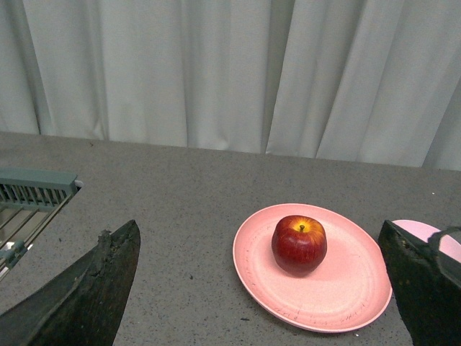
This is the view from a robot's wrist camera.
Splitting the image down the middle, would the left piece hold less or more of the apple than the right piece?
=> less
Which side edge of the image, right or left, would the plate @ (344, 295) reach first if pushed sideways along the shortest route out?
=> right
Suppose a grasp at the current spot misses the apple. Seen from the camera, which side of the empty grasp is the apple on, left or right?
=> right
